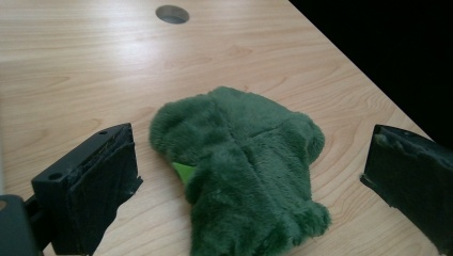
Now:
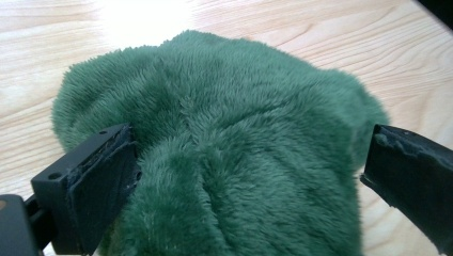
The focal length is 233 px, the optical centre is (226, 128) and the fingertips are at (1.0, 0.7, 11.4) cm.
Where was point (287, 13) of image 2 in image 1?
[270, 70]
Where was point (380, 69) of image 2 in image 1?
[329, 107]
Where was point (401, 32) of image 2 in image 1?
[343, 83]
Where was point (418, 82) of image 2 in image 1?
[352, 116]
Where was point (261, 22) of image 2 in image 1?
[253, 76]
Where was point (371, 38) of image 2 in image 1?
[323, 87]
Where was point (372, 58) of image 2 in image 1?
[324, 100]
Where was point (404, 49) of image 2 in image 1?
[344, 94]
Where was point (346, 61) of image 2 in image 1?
[308, 102]
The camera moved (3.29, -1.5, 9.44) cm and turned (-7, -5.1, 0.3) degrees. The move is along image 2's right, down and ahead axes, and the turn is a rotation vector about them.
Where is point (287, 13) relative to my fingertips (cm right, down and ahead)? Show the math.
Same point in image 1: (270, 70)
Lens distortion: small
Corrected for the turn = (270, 70) rotated by (7, 5.1, -0.3) degrees = (294, 37)
Disparity in y = 37 - 13 = 24 px
Pixels from centre = 37 - 128 = -91 px
Depth = (focal length × move down - pixels from centre × move ahead) / disparity = (233 × (-1.5) - (-91) × 9.44) / 24 = (-349.5 - (-859.04)) / 24 = 509.54 / 24 = 21.2 cm
Right of the camera = (x - centre x) × depth / focal length = (287 - 226) × 21.2 / 233 = 5.6 cm
Down from the camera = (y - centre y) × depth / focal length = (13 - 128) × 21.2 / 233 = -10.5 cm
From the fingertips = (right, down, depth) - fingertips = (5.6, -10.5, 21.2) - (1.0, 0.7, 11.4) = (4.6, -11.2, 9.8) cm
Between the fingers? no
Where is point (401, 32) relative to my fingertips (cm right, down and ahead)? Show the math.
Same point in image 1: (343, 83)
Lens distortion: small
Corrected for the turn = (343, 83) rotated by (7, 5.1, -0.3) degrees = (374, 49)
Disparity in x = 374 - 401 = -27 px
Pixels from centre = 374 - 226 = 148 px
Depth = (focal length × move right - pixels from centre × move ahead) / disparity = (233 × 3.29 - 148 × 9.44) / (-27) = (766.57 - 1397.12) / (-27) = -630.55 / (-27) = 23.4 cm
Right of the camera ≈ 17.8 cm
Down from the camera ≈ -9.8 cm
From the fingertips = (right, down, depth) - fingertips = (17.8, -9.8, 23.4) - (1.0, 0.7, 11.4) = (16.8, -10.5, 12.0) cm
Between the fingers? no
